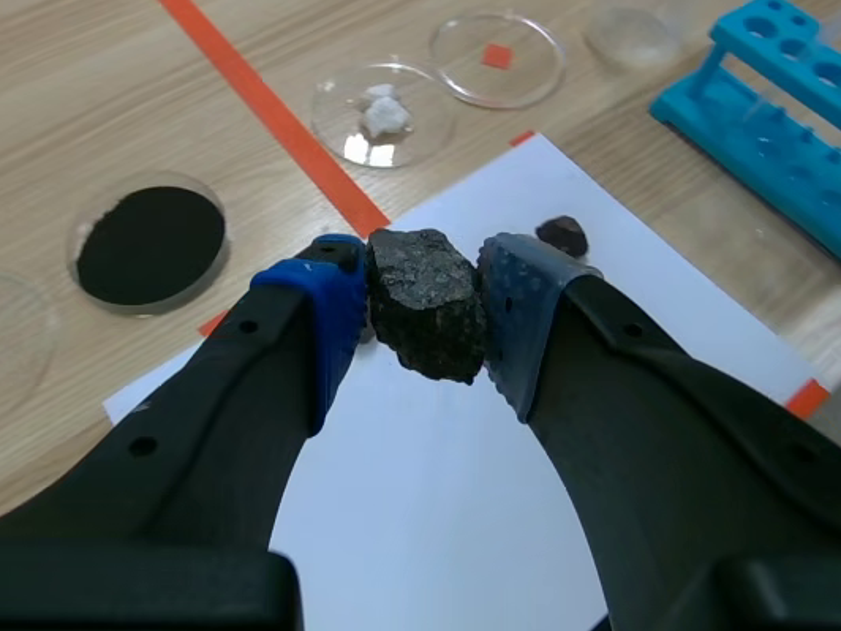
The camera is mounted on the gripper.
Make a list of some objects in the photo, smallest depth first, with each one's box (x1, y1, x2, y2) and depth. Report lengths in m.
- small dark stone: [367, 229, 487, 383]; 0.137 m
- white paper sheet: [103, 337, 202, 425]; 0.302 m
- small dark stone: [536, 215, 588, 259]; 0.333 m
- clear petri dish: [66, 171, 228, 316]; 0.348 m
- white chunk: [364, 96, 413, 139]; 0.383 m
- clear petri dish: [311, 57, 454, 168]; 0.399 m
- clear petri dish: [430, 13, 566, 109]; 0.428 m

